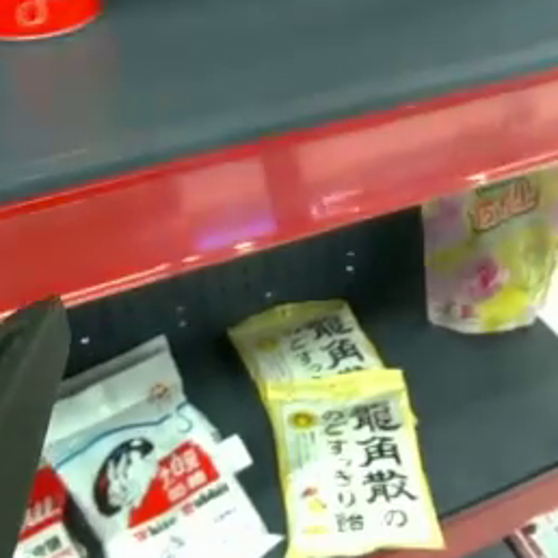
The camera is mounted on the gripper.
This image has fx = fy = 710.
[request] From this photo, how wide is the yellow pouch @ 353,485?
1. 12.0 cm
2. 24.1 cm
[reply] 1. 12.0 cm
